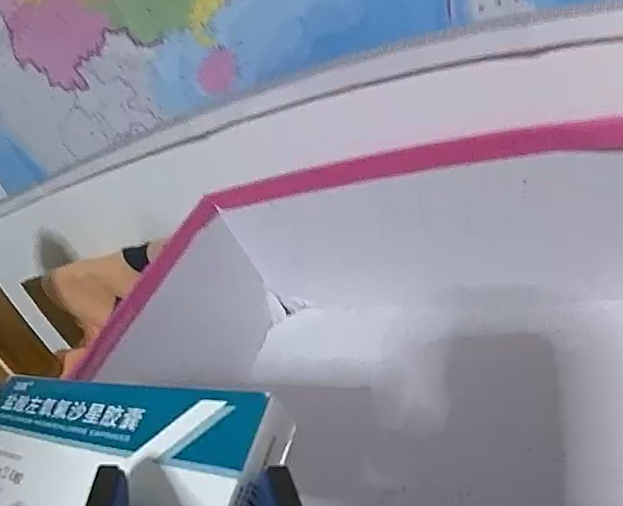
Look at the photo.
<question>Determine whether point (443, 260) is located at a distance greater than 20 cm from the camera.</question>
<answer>yes</answer>
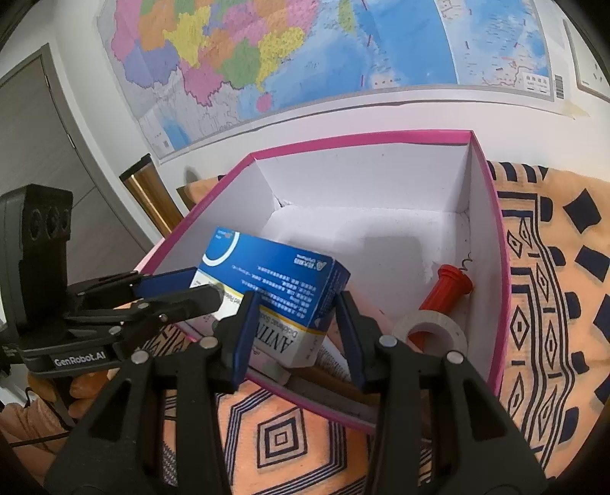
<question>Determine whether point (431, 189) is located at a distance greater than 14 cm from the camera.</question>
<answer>yes</answer>
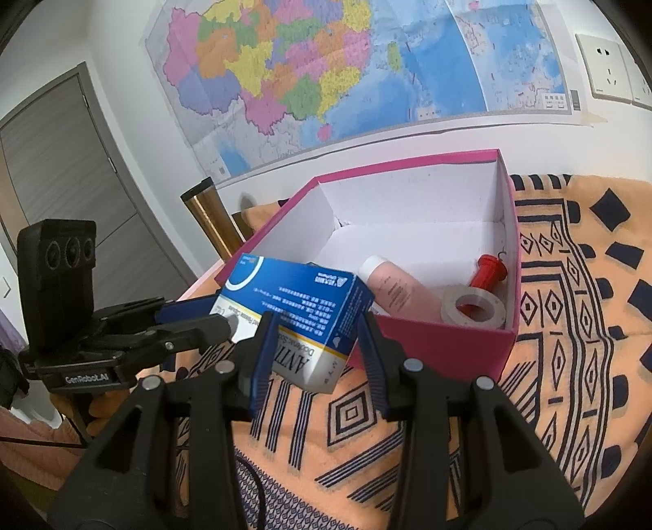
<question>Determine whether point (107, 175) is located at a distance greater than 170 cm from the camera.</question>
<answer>no</answer>
